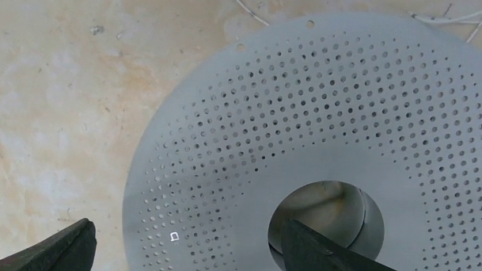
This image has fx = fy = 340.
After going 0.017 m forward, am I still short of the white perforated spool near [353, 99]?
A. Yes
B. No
A
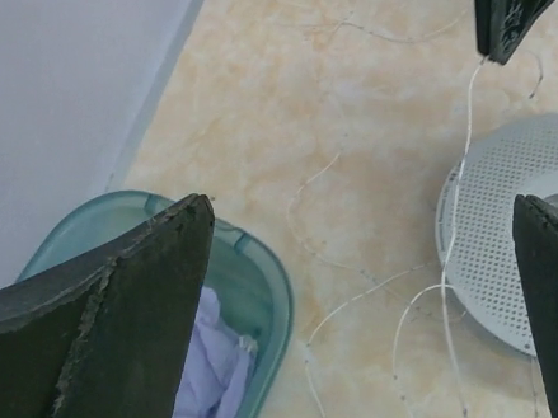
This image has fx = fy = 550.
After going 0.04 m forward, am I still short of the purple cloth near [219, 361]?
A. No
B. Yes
B
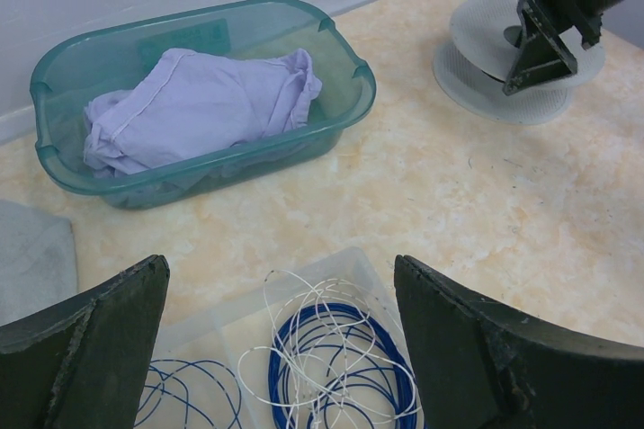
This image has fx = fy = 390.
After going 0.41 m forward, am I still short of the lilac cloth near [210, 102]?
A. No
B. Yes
A
